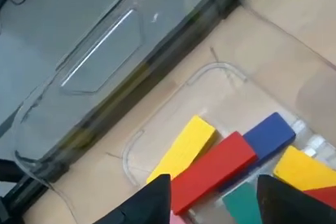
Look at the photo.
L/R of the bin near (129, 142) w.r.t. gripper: left
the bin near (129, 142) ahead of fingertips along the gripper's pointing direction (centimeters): 14.9
